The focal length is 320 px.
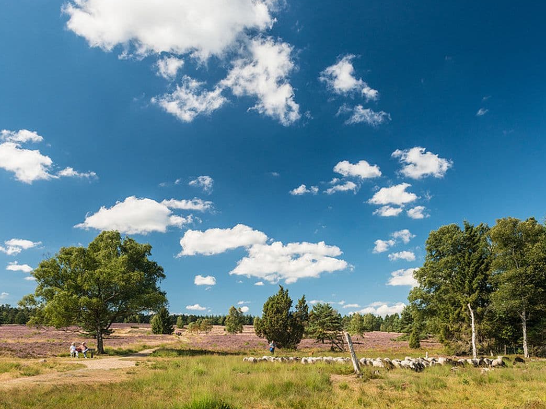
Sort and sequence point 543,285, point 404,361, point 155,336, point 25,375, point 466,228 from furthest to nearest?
point 155,336 > point 466,228 > point 543,285 > point 404,361 > point 25,375

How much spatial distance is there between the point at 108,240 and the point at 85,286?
4.80m

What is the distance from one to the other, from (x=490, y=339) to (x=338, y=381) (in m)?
25.5

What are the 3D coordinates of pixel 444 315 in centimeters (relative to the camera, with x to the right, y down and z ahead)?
(1840, 1194, 3377)

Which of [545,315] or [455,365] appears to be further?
[545,315]

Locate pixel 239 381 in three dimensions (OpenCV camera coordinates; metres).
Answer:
(-1.46, 7.65, 13.69)

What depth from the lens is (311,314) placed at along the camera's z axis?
3715cm

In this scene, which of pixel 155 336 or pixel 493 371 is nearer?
pixel 493 371

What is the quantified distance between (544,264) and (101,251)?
40214mm

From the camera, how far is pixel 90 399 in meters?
10.3

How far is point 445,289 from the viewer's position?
33420 mm

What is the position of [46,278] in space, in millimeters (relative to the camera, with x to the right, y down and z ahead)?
(-20302, 6636, 28555)

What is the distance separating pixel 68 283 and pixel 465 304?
37.5 metres

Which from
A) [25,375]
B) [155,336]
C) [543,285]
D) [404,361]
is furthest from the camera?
[155,336]

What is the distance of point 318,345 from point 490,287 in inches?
989

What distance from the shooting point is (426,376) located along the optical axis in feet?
50.5

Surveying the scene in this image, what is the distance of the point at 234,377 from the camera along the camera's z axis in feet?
48.4

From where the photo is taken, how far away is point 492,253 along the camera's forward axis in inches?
1239

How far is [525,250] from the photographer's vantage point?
28.6 metres

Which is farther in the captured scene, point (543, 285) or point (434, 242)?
point (434, 242)

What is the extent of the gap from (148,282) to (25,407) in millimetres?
22915

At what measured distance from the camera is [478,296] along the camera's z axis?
3180 cm

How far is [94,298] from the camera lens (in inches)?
1066
